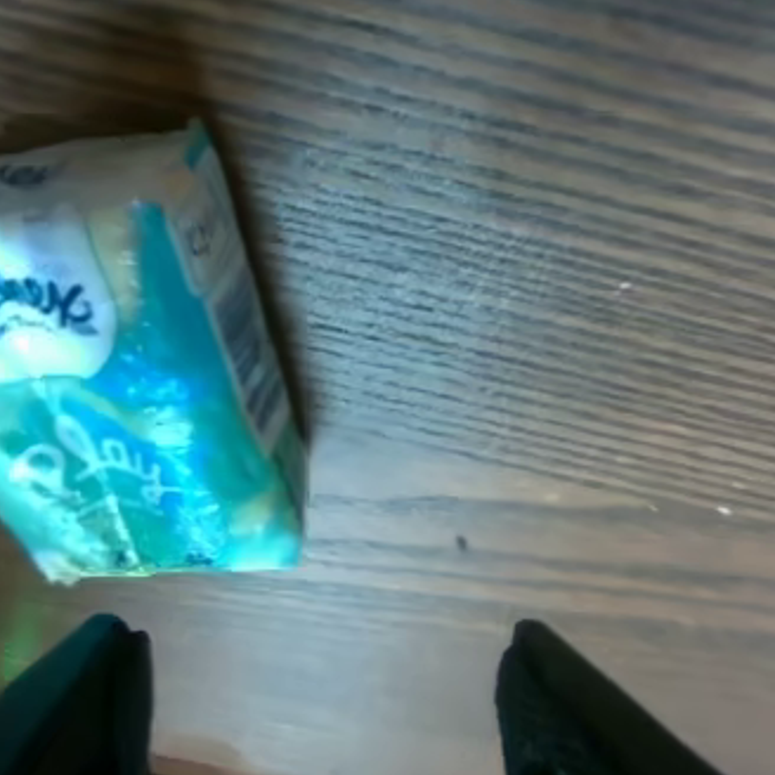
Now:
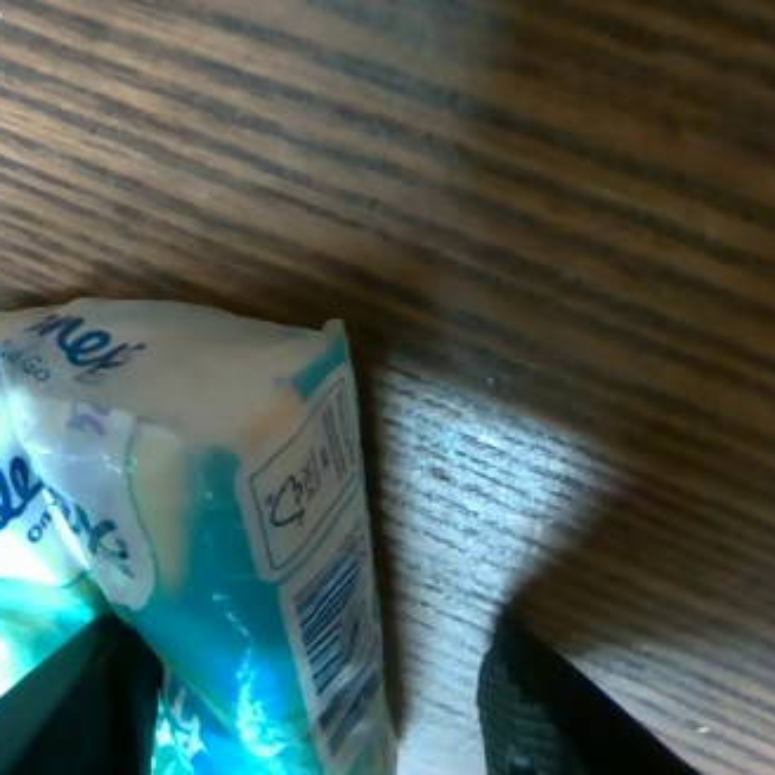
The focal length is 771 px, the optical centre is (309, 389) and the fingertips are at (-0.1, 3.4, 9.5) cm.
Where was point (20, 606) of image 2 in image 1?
out of view
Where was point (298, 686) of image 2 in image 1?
[226, 373]
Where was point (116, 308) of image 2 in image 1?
[30, 154]
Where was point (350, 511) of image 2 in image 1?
[238, 256]
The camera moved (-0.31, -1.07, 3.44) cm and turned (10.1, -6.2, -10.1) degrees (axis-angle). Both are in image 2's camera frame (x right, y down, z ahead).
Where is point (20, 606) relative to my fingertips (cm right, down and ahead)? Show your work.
Same point in image 1: out of view, so can't triangulate
Depth by eye ≈ 8.2 cm
Right of the camera = (x - centre x) * depth / focal length = (20 - 309) * 8.2 / 771 = -3.1 cm
Down from the camera = (y - centre y) * depth / focal length = (606 - 389) * 8.2 / 771 = 2.3 cm
Offset = (right, down, depth) - fingertips = (-3.1, 2.3, 8.2) - (-0.1, 3.4, 9.5) = (-3.0, -1.1, -1.3) cm
Between the fingers? maybe
